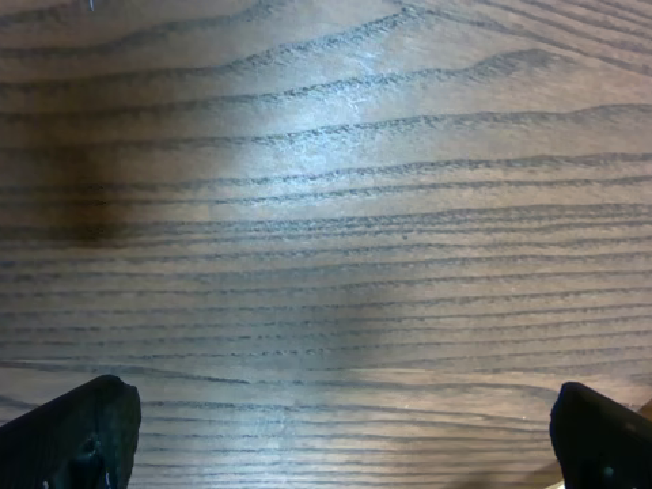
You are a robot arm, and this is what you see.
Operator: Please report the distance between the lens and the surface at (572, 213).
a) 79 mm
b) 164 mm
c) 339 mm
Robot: b) 164 mm
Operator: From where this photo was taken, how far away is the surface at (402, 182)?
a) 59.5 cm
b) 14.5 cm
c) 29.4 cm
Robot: b) 14.5 cm
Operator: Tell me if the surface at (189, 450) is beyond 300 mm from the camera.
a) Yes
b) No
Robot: b) No
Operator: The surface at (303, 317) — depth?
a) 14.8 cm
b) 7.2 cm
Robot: a) 14.8 cm
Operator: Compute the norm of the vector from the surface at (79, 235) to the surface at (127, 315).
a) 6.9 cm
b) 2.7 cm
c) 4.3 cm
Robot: b) 2.7 cm
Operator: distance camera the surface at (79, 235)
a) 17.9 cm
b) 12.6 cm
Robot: b) 12.6 cm
